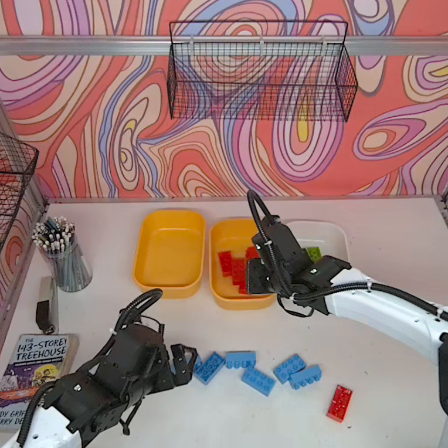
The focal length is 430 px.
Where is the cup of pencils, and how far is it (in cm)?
(55, 238), 91.5 cm
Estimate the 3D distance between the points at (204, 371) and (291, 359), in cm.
18.6
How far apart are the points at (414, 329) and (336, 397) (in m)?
0.399
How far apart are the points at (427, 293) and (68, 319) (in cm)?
85.8
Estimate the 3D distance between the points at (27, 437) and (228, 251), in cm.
66.0
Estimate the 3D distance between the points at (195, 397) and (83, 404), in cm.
38.2
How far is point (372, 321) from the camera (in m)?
0.581
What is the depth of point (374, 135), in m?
1.136
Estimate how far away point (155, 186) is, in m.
1.256
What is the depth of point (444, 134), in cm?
113.7
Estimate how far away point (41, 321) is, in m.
0.924
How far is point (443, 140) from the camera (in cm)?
115.4
